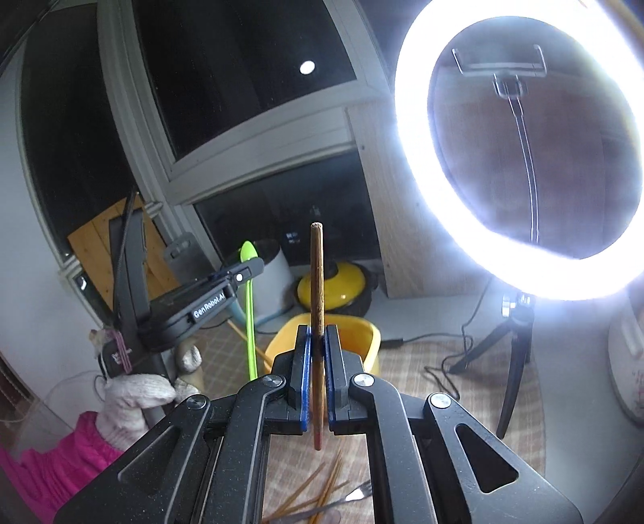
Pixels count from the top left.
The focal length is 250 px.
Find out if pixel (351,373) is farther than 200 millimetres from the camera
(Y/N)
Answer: N
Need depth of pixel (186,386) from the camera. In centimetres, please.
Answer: 17.4 centimetres
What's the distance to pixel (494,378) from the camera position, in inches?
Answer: 11.4 inches
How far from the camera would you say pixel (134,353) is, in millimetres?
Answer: 131 millimetres
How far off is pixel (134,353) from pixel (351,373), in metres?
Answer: 0.148 metres
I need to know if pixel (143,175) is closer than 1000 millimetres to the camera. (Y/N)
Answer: Y
